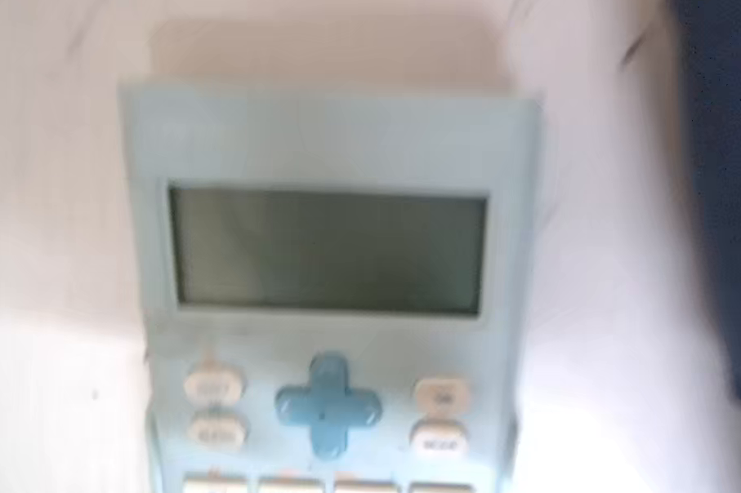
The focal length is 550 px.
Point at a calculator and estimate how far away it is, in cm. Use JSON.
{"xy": [335, 217], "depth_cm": 9.7}
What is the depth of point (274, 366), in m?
0.104
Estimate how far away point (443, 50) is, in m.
0.106
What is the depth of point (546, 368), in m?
0.127
